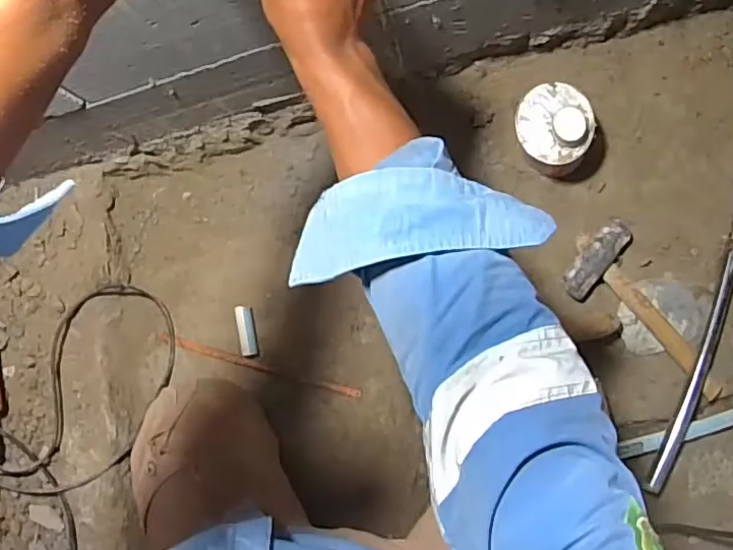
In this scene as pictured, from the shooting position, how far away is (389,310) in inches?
15.74

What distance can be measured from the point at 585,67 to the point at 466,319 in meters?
0.576

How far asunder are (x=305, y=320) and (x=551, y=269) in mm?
341

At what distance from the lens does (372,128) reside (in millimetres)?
405

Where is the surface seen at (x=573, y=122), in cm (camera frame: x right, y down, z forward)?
(25.1, -16.3, 69.2)

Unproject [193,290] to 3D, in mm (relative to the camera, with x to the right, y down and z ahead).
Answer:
(-250, 23, 885)

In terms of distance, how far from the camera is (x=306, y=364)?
0.851 meters

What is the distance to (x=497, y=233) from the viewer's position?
1.227 feet

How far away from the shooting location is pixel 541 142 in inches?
28.43

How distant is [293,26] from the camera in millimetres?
409

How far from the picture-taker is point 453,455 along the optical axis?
34.0cm

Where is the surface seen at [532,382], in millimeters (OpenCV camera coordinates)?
(94, 59, 333)

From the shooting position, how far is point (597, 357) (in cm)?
78.4

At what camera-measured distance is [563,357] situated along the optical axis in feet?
1.152

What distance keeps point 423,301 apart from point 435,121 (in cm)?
53.3
